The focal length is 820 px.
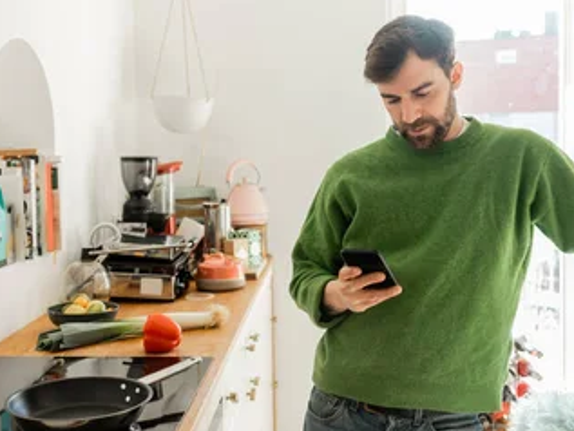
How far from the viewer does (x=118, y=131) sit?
311 centimetres

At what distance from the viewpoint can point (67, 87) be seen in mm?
2497

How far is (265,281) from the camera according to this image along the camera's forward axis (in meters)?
2.89

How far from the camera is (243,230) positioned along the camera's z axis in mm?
2979

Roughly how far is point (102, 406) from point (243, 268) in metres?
1.33

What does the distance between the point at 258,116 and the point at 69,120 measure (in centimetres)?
96

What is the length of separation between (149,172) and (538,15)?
1.90 m

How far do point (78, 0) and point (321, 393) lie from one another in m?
1.56

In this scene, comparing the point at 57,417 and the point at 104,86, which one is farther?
the point at 104,86

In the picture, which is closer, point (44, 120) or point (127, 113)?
point (44, 120)

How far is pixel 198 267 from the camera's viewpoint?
260 cm

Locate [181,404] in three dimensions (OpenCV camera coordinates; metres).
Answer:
(-0.18, 0.33, 1.46)

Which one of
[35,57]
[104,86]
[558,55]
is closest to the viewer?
[35,57]

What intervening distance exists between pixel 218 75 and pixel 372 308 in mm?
1902

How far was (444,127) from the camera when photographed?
5.23 feet

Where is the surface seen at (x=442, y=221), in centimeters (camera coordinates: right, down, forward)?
(30, 1, 158)

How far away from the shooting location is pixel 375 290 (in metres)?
1.51

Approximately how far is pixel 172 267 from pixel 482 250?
1088mm

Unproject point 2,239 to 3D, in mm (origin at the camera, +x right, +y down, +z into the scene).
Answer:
(-714, 61, 2058)

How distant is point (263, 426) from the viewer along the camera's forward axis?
2.87m

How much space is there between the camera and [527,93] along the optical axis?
361 centimetres

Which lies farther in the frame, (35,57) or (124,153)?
(124,153)

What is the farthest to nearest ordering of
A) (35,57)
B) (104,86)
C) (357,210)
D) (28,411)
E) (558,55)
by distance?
1. (558,55)
2. (104,86)
3. (35,57)
4. (357,210)
5. (28,411)
